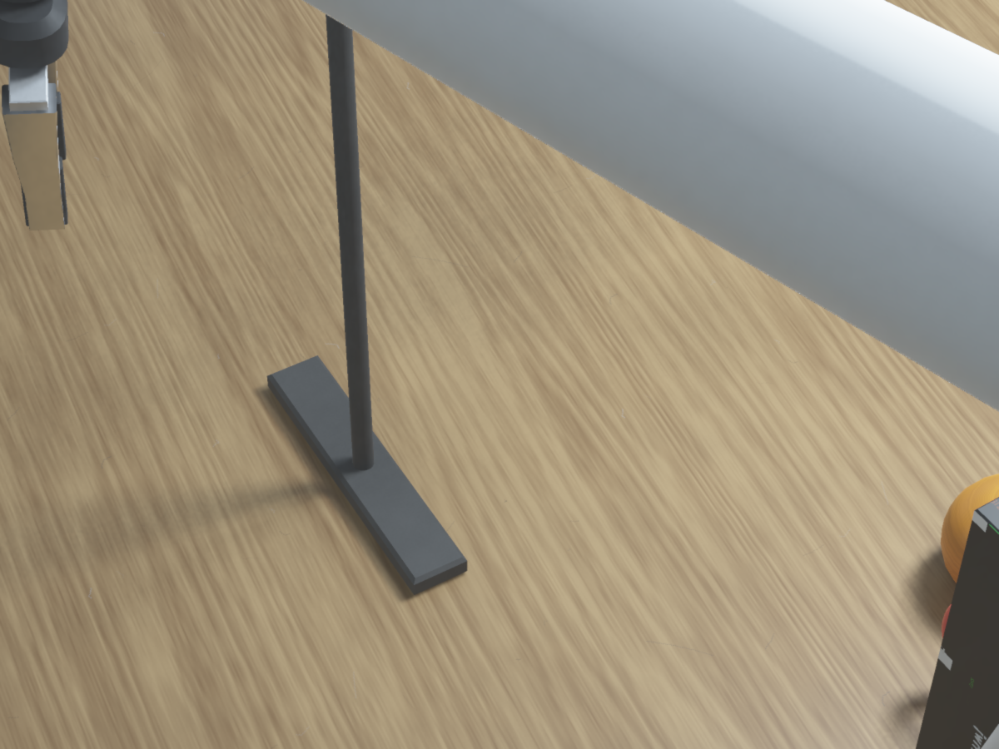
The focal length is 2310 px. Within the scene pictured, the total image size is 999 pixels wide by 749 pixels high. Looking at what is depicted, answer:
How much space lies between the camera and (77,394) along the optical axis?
1.218 meters

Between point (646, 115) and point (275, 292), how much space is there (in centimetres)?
72.1

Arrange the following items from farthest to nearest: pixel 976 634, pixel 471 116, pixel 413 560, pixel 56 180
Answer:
1. pixel 471 116
2. pixel 413 560
3. pixel 56 180
4. pixel 976 634

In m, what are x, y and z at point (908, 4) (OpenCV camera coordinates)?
(0.257, -0.232, 1.448)

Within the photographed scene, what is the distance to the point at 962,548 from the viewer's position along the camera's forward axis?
1097mm

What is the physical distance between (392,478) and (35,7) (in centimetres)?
35.1

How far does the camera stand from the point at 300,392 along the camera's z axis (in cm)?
120.4

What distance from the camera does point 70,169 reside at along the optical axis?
1.338 metres

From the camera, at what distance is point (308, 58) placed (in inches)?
55.44

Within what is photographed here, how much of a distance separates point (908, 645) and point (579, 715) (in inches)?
6.47

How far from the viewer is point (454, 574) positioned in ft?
3.718

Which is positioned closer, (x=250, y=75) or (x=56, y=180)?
(x=56, y=180)

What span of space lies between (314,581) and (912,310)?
64.8 cm

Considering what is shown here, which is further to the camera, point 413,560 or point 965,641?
point 413,560

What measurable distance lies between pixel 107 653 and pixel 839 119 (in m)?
0.659

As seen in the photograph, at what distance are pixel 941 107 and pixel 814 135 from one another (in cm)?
3.0

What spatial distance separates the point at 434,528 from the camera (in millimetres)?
1143

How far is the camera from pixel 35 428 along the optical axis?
120.2 centimetres

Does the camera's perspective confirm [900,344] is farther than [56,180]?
No

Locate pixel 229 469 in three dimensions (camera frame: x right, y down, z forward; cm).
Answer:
(-13.8, 4.9, 118.3)

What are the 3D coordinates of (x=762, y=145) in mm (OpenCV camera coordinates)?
(62, -54, 545)

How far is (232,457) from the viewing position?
1.189 metres

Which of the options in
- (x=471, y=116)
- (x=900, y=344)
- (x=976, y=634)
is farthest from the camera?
(x=471, y=116)
